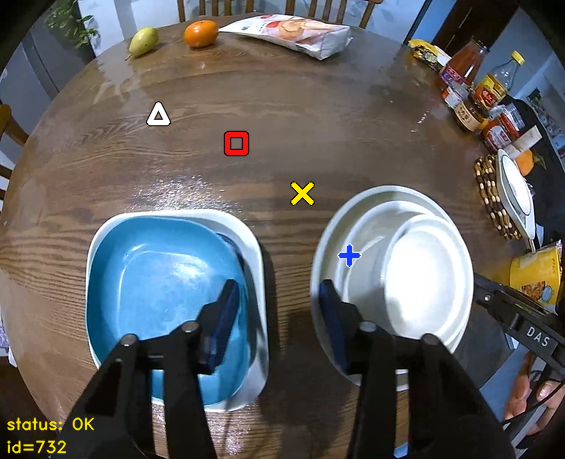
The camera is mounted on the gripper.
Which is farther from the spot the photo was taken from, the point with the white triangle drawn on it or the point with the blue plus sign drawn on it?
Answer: the point with the white triangle drawn on it
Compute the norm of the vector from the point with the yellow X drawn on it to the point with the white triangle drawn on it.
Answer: around 8.0 inches
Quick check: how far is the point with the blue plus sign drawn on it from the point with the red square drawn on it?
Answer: around 6.1 inches
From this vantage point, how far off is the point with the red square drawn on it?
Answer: around 7.9 inches
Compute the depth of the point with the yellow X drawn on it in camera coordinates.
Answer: around 7.6 inches
